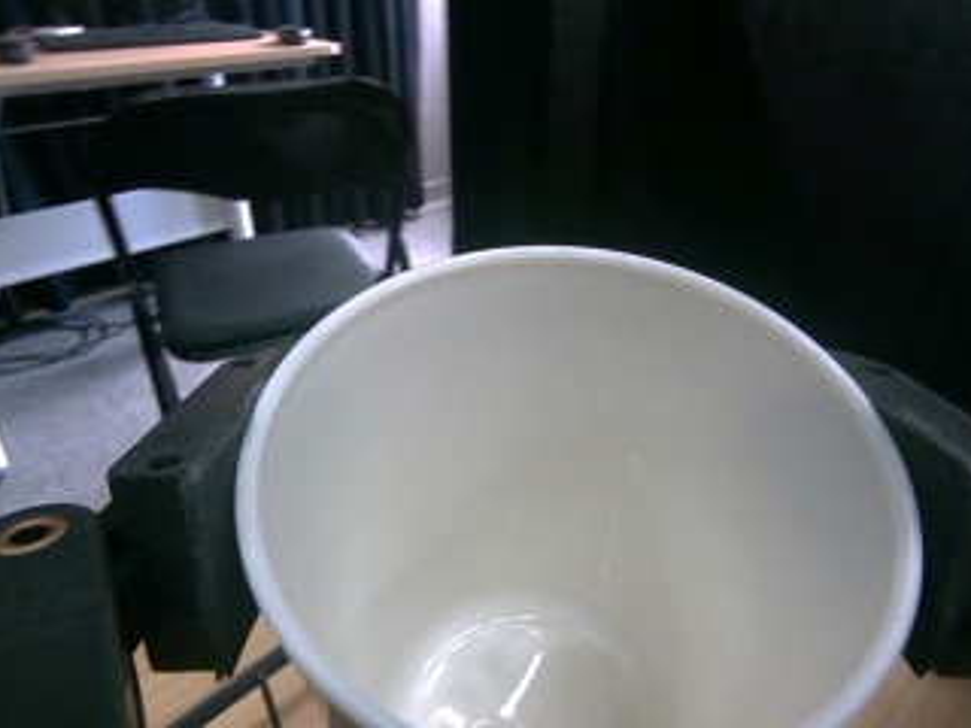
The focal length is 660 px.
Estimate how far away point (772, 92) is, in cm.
111.4
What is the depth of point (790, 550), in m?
0.083
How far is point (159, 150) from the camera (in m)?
0.838
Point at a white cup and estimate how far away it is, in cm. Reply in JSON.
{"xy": [581, 514], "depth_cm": 11.7}
